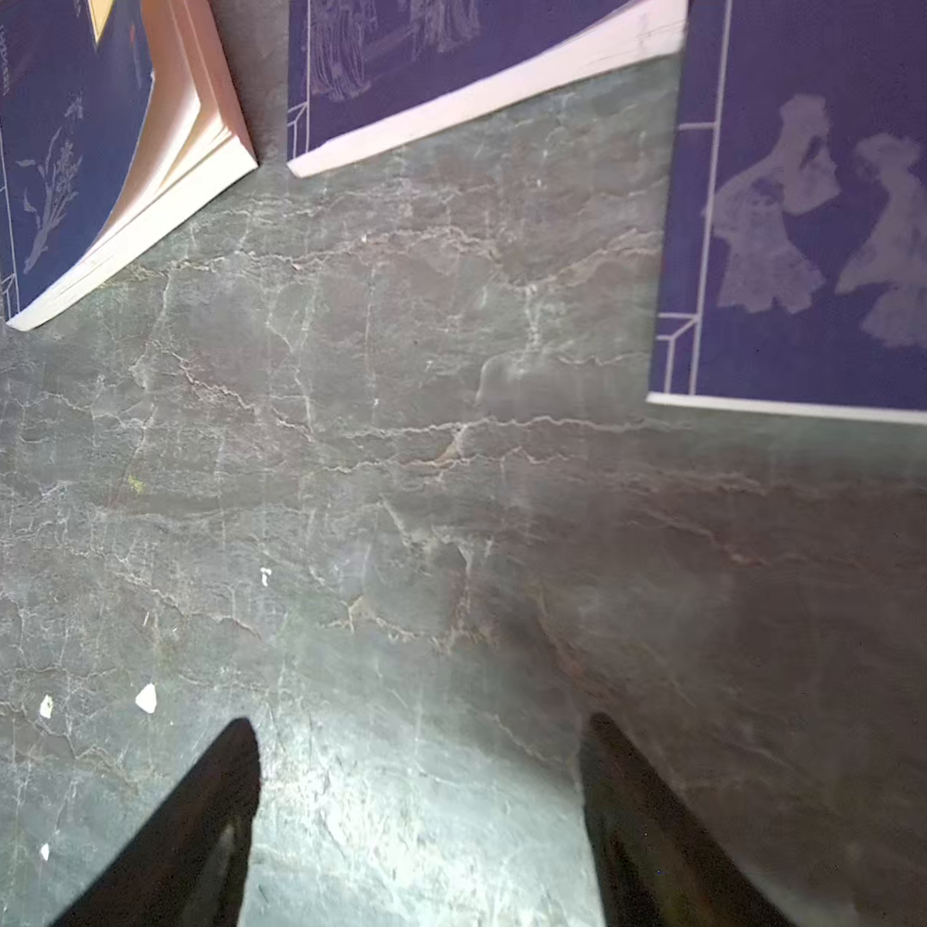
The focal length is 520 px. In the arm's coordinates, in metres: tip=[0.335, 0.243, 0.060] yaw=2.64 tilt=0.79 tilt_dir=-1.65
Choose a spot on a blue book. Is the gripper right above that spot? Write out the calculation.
Blue book: at (916, 229)
Spot straight below the gripper: (486, 705)
Error right in the image ≈ 0.104 m
Error up in the image ≈ 0.102 m
Image right, in the arm's axes = (cos(yaw), sin(yaw)) = (cos(2.64), sin(2.64)) = (-0.877, 0.481)
Image up, in the arm's axes = (-sin(yaw), cos(yaw)) = (-0.481, -0.877)
Move = error right * image right + error up * image up = 0.104 * (-0.877, 0.481) + 0.102 * (-0.481, -0.877) = (-0.140, -0.039) m
New position = tip + move = (0.335, 0.243) + (-0.140, -0.039) = (0.195, 0.204) m
Distance to move = sqrt((-0.140)^2 + (-0.039)^2) = 0.145 m
Lined up (within 0.02 m)? 0.145 >= 0.02, so no
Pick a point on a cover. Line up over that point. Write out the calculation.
Cover: at (66, 88)
Spot straight below the gripper: (486, 705)
Error right in the image ≈ -0.180 m
Error up in the image ≈ 0.231 m
Image right, in the arm's axes = (cos(yaw), sin(yaw)) = (cos(2.64), sin(2.64)) = (-0.877, 0.481)
Image up, in the arm's axes = (-sin(yaw), cos(yaw)) = (-0.481, -0.877)
Move = error right * image right + error up * image up = -0.180 * (-0.877, 0.481) + 0.231 * (-0.481, -0.877) = (0.047, -0.289) m
New position = tip + move = (0.335, 0.243) + (0.047, -0.289) = (0.382, -0.046) m
Distance to move = sqrt(0.047^2 + (-0.289)^2) = 0.293 m
Already lined up (within 0.02 m)? 0.293 >= 0.02, so no
